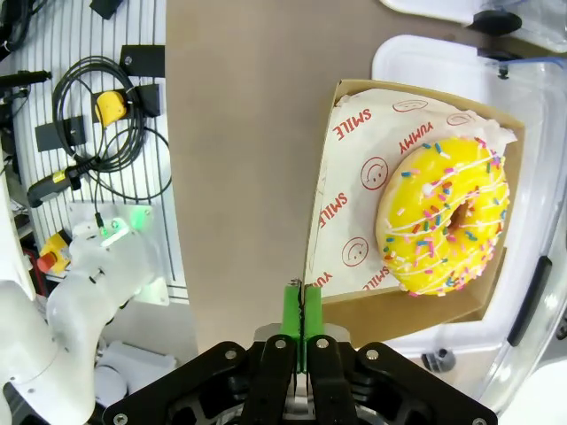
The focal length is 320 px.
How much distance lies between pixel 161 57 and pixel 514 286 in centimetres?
70.3

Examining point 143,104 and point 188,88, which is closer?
point 188,88

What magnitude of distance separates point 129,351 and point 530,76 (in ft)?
7.15

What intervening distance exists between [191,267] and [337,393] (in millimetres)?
421

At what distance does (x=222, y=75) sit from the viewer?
35.9cm

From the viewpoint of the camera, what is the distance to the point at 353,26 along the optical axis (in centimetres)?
32.1

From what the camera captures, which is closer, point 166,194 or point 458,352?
point 458,352

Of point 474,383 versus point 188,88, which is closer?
point 188,88

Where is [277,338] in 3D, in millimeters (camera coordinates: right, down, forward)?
(-2, 41, 105)

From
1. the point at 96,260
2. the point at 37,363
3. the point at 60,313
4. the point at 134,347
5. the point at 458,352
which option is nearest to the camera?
the point at 37,363

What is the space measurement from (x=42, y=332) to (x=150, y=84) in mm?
432

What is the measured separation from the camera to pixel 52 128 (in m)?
0.54

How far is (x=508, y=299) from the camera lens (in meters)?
0.43

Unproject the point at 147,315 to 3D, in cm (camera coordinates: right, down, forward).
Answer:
(-78.4, 54.7, 166.7)

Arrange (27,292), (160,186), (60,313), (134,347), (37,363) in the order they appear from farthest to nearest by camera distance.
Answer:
(134,347)
(27,292)
(160,186)
(60,313)
(37,363)

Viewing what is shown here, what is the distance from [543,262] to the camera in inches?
7.85

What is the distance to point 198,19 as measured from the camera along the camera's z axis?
33.4 centimetres

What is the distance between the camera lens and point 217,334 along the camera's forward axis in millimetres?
513

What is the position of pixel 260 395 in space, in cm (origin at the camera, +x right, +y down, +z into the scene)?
(-0.7, 4.7, 7.7)

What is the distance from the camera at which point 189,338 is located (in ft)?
5.52

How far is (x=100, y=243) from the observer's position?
0.53m

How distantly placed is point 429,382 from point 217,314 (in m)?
0.46

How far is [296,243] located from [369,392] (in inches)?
13.49
